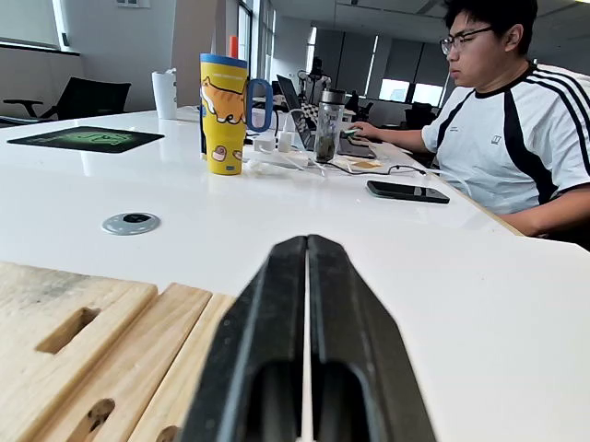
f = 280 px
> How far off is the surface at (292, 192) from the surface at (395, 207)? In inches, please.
Roughly 7.5 inches.
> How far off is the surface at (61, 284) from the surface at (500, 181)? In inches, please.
Roughly 40.0 inches.
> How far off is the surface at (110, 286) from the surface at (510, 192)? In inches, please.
Roughly 38.9 inches.
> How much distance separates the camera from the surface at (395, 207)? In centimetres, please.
Roughly 51.1 centimetres.
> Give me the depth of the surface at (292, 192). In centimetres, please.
Roughly 51.6 centimetres.
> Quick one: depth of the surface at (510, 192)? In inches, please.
Roughly 32.4 inches.
